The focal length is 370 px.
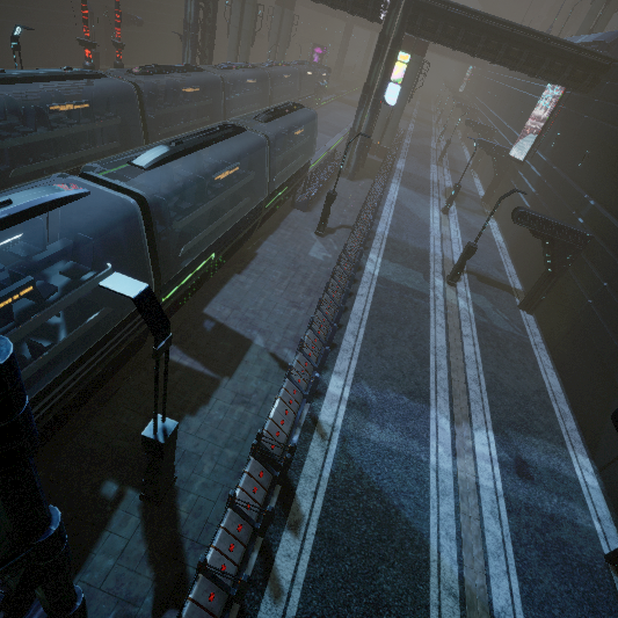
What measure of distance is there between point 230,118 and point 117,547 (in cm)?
2514

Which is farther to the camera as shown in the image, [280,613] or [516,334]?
[516,334]

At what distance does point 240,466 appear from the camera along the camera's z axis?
31.8ft

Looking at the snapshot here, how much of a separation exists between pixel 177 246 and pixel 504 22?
75.9ft

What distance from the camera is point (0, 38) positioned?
2653 cm

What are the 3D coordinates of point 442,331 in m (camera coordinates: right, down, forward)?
(5.92, 0.93, 16.25)

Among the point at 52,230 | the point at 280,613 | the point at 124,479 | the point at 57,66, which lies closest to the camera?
the point at 280,613

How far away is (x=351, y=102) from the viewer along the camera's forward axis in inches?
2525

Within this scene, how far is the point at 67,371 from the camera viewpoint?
8.28m

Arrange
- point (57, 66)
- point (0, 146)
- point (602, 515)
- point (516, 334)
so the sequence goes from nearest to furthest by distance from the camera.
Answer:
point (602, 515), point (0, 146), point (516, 334), point (57, 66)

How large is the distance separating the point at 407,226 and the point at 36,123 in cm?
1968

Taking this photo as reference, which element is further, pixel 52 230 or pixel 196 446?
pixel 52 230

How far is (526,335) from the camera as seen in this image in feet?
58.1

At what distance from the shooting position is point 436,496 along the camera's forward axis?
1035cm

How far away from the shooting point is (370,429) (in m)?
11.5

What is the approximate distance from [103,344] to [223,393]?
11.5ft

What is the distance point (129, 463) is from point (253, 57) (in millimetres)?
73256

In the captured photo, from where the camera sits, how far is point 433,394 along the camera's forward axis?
13.2 m

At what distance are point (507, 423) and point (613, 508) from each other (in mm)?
3576

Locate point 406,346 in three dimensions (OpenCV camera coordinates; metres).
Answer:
(3.93, 1.44, 14.84)

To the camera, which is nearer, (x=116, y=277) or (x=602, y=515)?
(x=116, y=277)

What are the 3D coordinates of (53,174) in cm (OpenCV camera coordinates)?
(-945, -504, 1389)

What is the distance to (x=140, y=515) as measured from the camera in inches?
331
